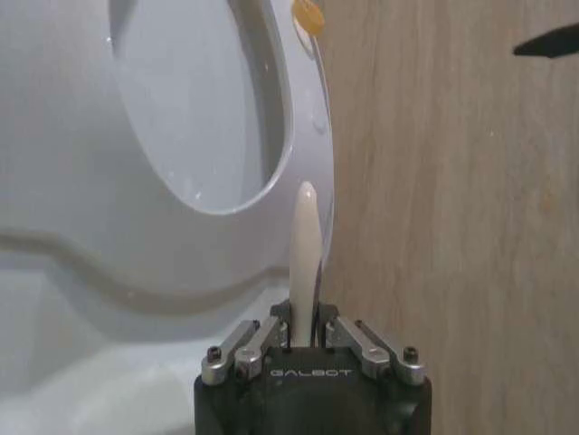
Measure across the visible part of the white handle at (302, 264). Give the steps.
Actual size ≈ 2.1 cm
Endpoints: (289, 264), (321, 264)
Size in the image = 321 − 289 = 32 px
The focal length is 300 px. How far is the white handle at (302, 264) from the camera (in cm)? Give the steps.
Depth = focal length × actual size ÷ size in the image = 300 × 2.1 ÷ 32 = 19.7 cm
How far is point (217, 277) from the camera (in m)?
0.308
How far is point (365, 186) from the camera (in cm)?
74.5
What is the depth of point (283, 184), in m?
0.347
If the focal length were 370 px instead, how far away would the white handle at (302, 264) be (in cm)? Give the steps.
Depth = focal length × actual size ÷ size in the image = 370 × 2.1 ÷ 32 = 24.3 cm
